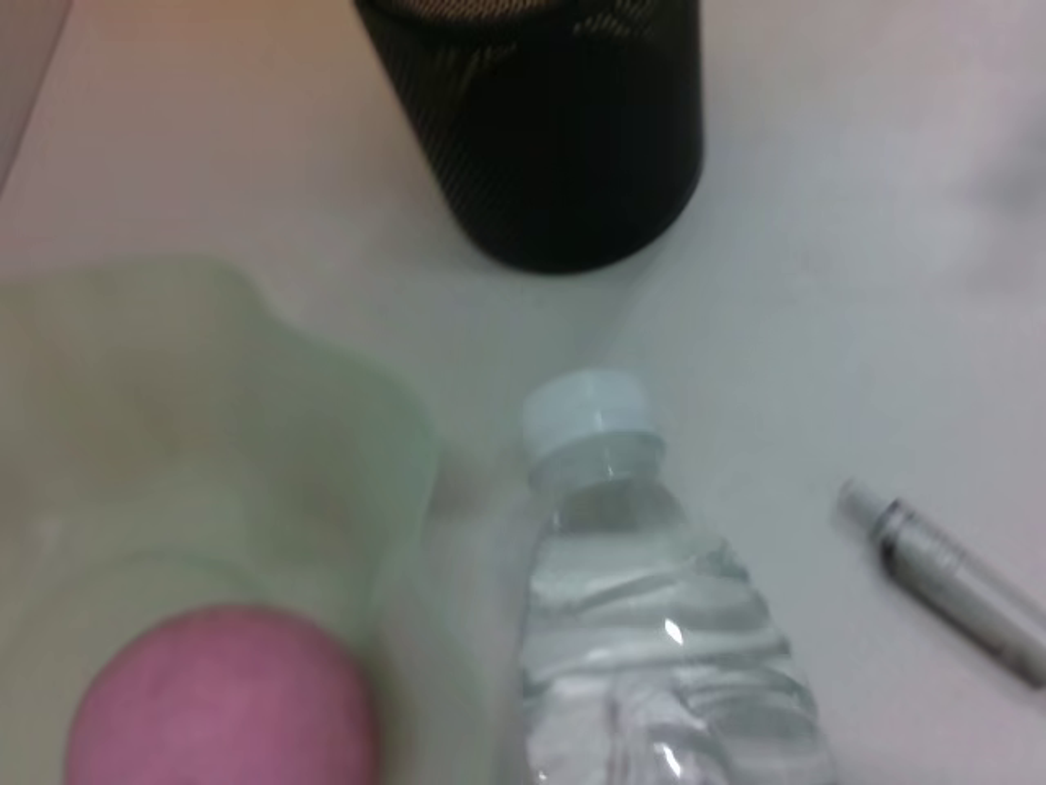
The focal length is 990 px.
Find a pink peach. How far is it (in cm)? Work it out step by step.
Location: (219, 702)
Endpoints: (85, 695), (368, 695)
Apparent size = 368 - 85 = 283 px
Physical size: about 6.1 cm
Depth = focal length * physical size / apparent size = 990 * 6.1 / 283 = 21.3 cm
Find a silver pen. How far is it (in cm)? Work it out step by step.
Location: (955, 579)
Endpoints: (928, 607), (971, 552)
Apparent size = sqrt((971 - 928)^2 + (607 - 552)^2) = 70 px
Physical size: about 1.6 cm
Depth = focal length * physical size / apparent size = 990 * 1.6 / 70 = 22.6 cm
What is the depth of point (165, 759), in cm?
20.3
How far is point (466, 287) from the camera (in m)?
0.295
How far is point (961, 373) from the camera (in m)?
0.254
